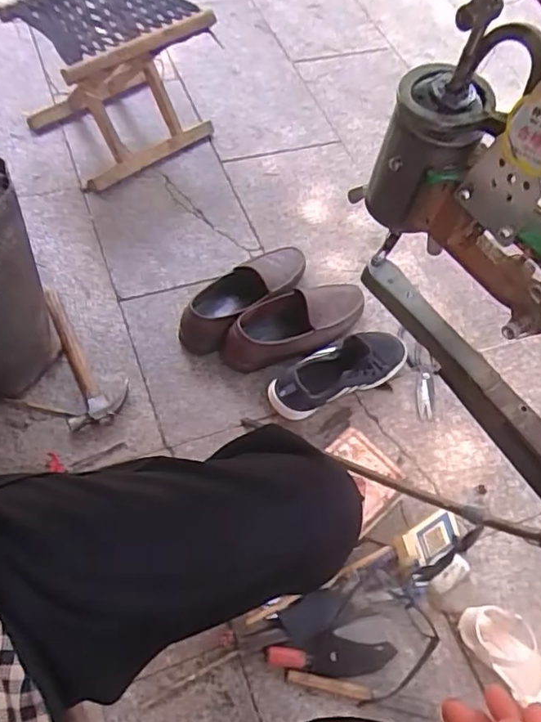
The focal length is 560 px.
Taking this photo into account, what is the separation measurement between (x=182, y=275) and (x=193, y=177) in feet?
1.03

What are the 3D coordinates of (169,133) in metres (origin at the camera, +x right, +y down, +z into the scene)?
(-0.253, -0.566, 1.403)

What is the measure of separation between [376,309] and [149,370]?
0.44 m

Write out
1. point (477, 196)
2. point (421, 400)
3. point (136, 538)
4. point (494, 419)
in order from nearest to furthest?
point (477, 196)
point (136, 538)
point (494, 419)
point (421, 400)

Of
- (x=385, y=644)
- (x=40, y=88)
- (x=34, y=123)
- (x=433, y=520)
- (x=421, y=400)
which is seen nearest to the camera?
(x=385, y=644)

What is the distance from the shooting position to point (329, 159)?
4.371ft

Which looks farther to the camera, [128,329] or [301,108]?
[301,108]

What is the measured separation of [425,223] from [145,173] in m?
1.01

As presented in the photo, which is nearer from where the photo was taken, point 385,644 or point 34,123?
point 385,644

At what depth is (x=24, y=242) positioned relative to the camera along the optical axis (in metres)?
0.89

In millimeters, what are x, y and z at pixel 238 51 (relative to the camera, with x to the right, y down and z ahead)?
(-102, -964, 1770)

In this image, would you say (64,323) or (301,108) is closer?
(64,323)

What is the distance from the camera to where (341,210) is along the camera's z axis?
1233 millimetres

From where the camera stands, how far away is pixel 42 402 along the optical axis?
88.9cm

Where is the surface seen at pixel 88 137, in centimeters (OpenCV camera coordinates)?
(-43.8, -53.6, 134.4)

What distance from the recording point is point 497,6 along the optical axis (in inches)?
11.33

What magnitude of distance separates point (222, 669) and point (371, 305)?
673 mm

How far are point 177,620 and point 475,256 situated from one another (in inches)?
12.96

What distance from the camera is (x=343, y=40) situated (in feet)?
5.79

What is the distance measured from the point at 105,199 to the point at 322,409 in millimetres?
676

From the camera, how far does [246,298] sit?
1.00 meters

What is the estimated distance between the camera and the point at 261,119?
1.49m

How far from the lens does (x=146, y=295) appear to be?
1.05m
